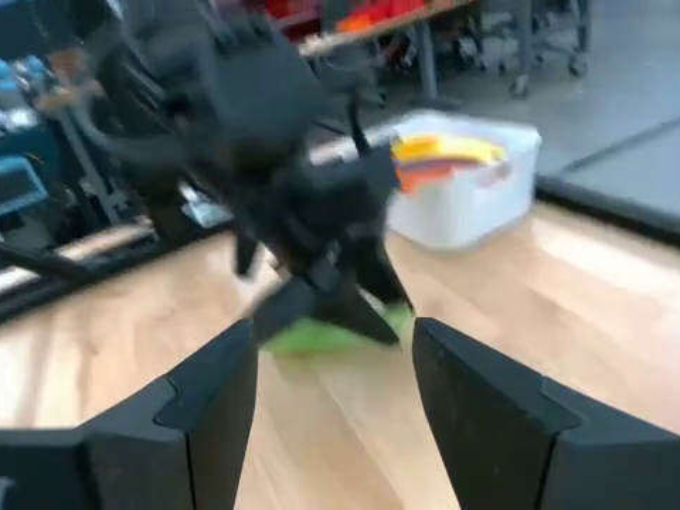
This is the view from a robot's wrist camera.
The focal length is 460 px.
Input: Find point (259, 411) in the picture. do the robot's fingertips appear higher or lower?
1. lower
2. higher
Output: 2. higher
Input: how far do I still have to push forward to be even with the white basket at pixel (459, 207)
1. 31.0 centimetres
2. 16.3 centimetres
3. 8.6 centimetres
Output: 1. 31.0 centimetres
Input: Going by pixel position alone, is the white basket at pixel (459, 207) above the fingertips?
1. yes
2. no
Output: 1. yes
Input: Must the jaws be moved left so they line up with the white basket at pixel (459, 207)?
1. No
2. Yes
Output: 1. No
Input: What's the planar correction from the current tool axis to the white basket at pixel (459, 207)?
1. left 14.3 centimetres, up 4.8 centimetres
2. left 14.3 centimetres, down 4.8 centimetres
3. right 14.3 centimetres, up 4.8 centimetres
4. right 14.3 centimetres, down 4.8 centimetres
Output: 4. right 14.3 centimetres, down 4.8 centimetres
